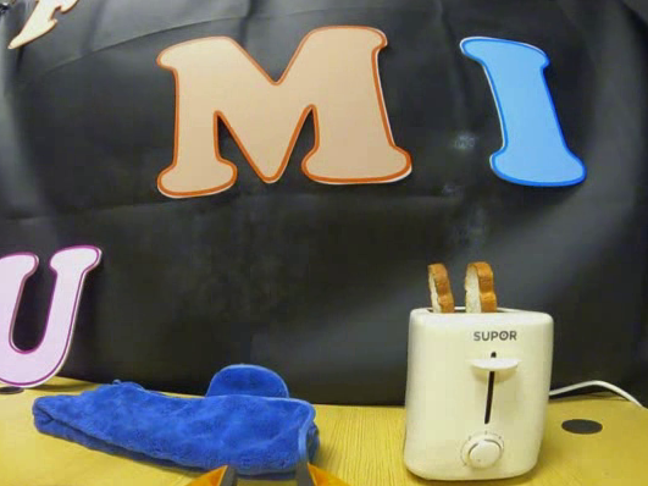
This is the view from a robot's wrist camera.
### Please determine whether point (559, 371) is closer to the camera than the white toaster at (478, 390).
no

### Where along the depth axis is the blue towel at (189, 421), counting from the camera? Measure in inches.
The depth is 14.2in.

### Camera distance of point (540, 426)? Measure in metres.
That's 0.274m.

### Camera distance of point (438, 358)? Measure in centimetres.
30.7cm or so.

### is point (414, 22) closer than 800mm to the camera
yes

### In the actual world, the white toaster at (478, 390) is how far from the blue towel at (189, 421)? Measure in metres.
I get 0.295m.

